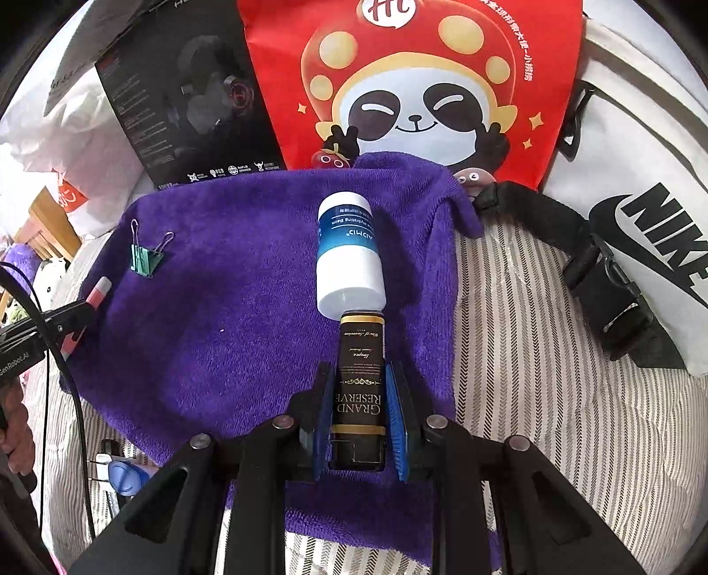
d_depth(the point at x=478, y=266, the point at x=539, y=354): 4 centimeters
d_depth(the point at x=326, y=351, the point at x=295, y=455): 8 centimeters
d_depth(the point at x=468, y=145, the point at x=474, y=371): 3 centimeters
the point at x=538, y=399 depth estimate: 12 centimeters
range the point at x=478, y=266 to the point at x=326, y=351: 11 centimeters
estimated 3D distance, the point at x=474, y=371 to the point at x=468, y=145: 16 centimeters
